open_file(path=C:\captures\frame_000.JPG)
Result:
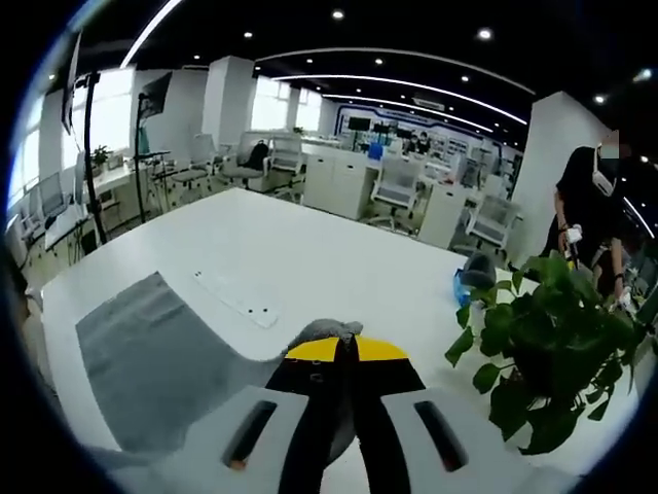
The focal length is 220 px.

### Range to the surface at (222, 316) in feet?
Close to 1.3 feet.

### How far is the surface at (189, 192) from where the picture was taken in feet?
Approximately 9.4 feet.

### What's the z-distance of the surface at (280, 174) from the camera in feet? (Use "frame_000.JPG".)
The surface at (280, 174) sits about 11.3 feet away.

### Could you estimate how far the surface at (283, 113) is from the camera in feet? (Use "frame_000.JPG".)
18.1 feet from the camera.

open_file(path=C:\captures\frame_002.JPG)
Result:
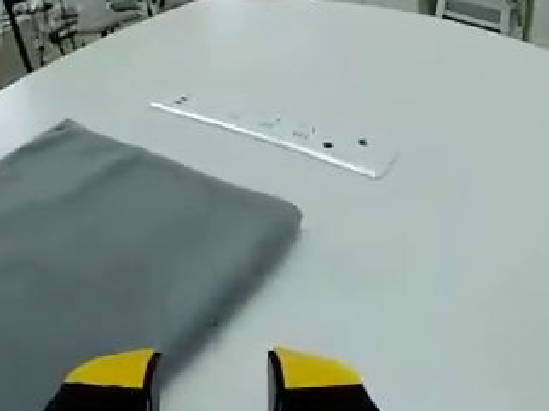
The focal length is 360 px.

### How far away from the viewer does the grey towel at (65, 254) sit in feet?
About 0.8 feet.

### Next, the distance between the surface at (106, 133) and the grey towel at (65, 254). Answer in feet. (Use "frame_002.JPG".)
~0.6 feet

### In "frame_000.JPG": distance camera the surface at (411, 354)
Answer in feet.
1.3 feet or so.

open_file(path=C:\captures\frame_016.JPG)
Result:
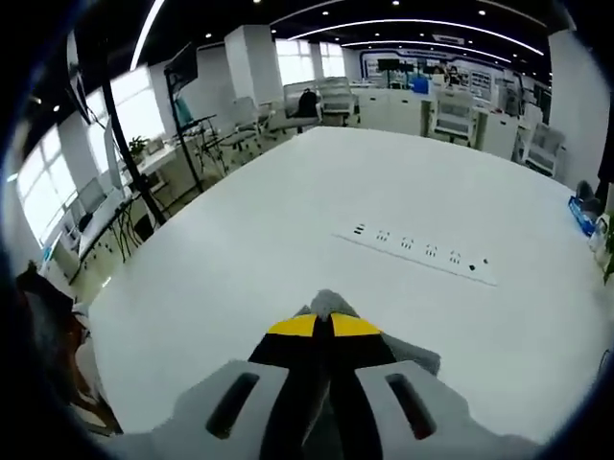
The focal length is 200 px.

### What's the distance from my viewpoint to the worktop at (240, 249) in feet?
I'd say 1.1 feet.

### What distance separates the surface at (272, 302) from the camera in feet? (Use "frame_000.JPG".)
I'd say 1.5 feet.

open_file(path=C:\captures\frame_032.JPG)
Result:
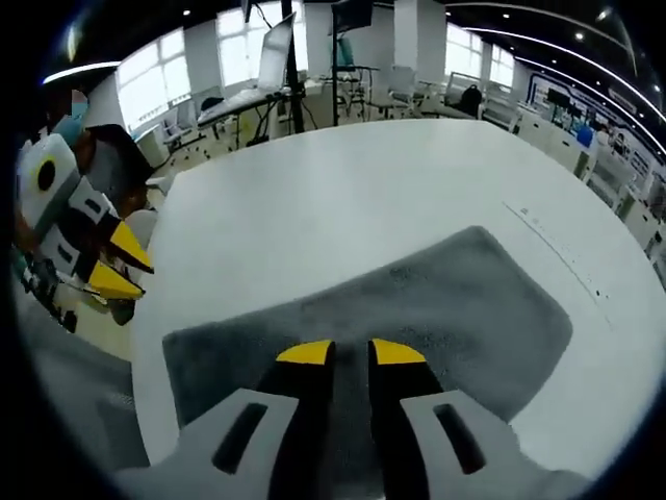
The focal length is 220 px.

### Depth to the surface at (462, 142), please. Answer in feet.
It's 1.6 feet away.

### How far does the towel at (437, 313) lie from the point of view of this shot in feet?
The depth is 0.6 feet.

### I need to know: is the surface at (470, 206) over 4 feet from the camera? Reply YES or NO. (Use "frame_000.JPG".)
YES

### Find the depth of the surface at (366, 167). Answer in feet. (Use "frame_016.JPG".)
1.7 feet from the camera.

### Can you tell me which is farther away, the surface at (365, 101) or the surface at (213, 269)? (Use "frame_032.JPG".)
The surface at (365, 101) is further away.

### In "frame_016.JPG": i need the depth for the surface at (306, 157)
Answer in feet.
I'd say 2.0 feet.

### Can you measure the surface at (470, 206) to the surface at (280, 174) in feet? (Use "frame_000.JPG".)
About 9.7 feet.

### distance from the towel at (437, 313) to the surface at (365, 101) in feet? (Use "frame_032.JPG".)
I get 10.4 feet.

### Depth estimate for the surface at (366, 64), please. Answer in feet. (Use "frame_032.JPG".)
Roughly 11.2 feet.

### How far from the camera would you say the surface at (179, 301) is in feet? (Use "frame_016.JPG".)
Around 0.9 feet.

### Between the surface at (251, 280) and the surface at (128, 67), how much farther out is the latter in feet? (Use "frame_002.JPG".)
It's 1.1 feet farther away.

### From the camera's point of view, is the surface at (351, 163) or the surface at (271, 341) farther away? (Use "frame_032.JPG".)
The surface at (351, 163) lies farther out.

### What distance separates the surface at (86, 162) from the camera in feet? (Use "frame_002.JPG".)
1.1 feet.

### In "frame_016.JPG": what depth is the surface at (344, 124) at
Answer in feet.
Approximately 8.6 feet.

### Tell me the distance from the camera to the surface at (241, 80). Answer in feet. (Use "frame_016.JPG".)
It's about 10.8 feet away.

